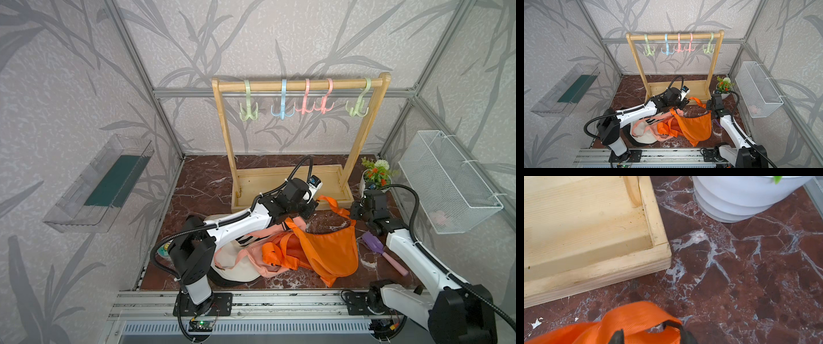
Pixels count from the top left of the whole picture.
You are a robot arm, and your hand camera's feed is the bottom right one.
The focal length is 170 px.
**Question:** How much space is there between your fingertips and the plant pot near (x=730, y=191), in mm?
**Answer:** Roughly 142mm.

